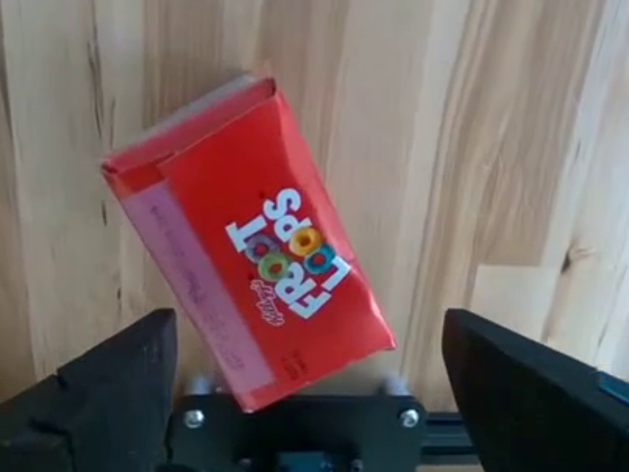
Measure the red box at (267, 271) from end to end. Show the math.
True size ≈ 7.0 cm
Opposite edges: (180, 113), (325, 375)
Size in the image = sqrt((325 - 180)^2 + (375 - 113)^2) = 299 px
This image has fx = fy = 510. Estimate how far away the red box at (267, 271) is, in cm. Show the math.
Depth = focal length * true size / size in the image = 510 * 7.0 / 299 = 11.9 cm
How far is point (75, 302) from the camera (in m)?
0.243
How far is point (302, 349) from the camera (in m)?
0.121
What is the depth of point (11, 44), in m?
0.204
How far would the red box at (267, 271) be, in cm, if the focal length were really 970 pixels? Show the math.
Depth = focal length * true size / size in the image = 970 * 7.0 / 299 = 22.7 cm
